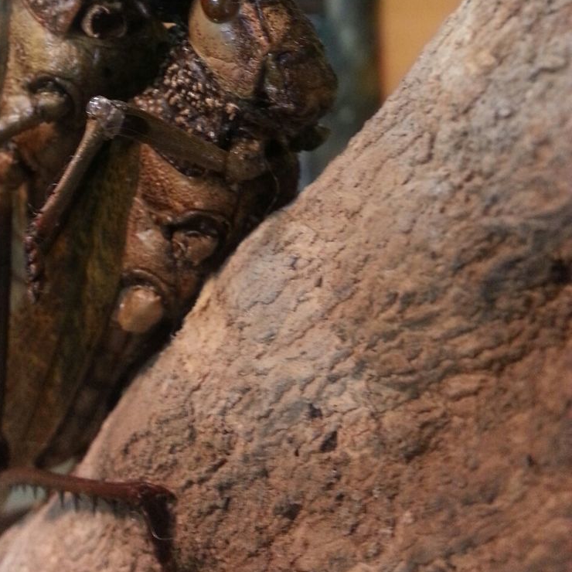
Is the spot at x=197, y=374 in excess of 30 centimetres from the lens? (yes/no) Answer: no
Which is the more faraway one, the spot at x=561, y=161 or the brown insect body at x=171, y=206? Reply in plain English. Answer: It's the brown insect body at x=171, y=206.
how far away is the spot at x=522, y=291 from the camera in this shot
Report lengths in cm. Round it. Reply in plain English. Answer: That's 12 centimetres.
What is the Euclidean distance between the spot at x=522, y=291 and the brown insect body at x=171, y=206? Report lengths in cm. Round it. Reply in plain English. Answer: I'd say 5 centimetres.
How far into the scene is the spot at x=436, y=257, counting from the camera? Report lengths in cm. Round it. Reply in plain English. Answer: Maybe 12 centimetres.
